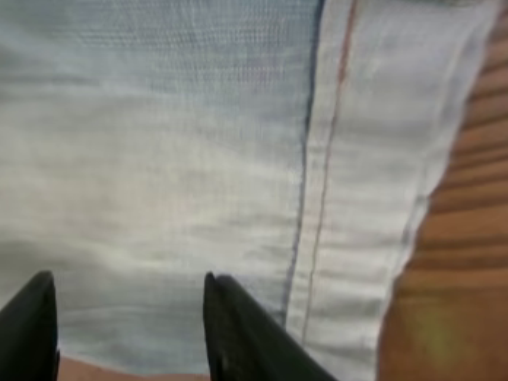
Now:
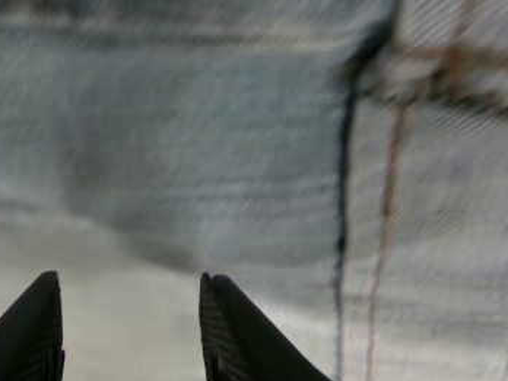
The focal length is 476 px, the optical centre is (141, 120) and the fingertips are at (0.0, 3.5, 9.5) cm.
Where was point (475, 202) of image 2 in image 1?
[398, 71]
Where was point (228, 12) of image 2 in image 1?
out of view
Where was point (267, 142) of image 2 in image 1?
[266, 20]
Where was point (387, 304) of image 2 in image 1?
[338, 153]
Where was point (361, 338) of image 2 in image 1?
[318, 183]
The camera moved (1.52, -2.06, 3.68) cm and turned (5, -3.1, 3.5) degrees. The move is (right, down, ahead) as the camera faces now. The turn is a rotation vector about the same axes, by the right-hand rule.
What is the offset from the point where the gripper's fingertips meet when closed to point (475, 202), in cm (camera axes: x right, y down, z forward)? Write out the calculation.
Same point in image 1: (398, 71)
Lens distortion: small
Corrected for the turn = (398, 71) rotated by (-5, 3.1, -3.5) degrees = (428, 95)
Parallax in y = 95 - 202 = -107 px
Pixels from centre = 95 - 120 = -25 px
Depth = (focal length * move down - pixels from centre * move ahead) / parallax = (476 * (-2.06) - (-25) * 3.68) / (-107) = (-980.56 - (-92)) / (-107) = -888.56 / (-107) = 8.3 cm
Right of the camera = (x - centre x) * depth / focal length = (475 - 141) * 8.3 / 476 = 5.8 cm
Down from the camera = (y - centre y) * depth / focal length = (202 - 120) * 8.3 / 476 = 1.4 cm
From the fingertips = (right, down, depth) - fingertips = (5.8, 1.4, 8.3) - (0.0, 3.5, 9.5) = (5.8, -2.1, -1.2) cm
Between the fingers? no
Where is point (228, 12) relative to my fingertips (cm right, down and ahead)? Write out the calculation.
Same point in image 1: out of view, so can't triangulate
Estimated depth ≈ 8.1 cm
Right of the camera = (x - centre x) * depth / focal length = (228 - 141) * 8.1 / 476 = 1.5 cm
Down from the camera = (y - centre y) * depth / focal length = (12 - 120) * 8.1 / 476 = -1.8 cm
From the fingertips = (right, down, depth) - fingertips = (1.5, -1.8, 8.1) - (0.0, 3.5, 9.5) = (1.5, -5.3, -1.4) cm
Between the fingers? no
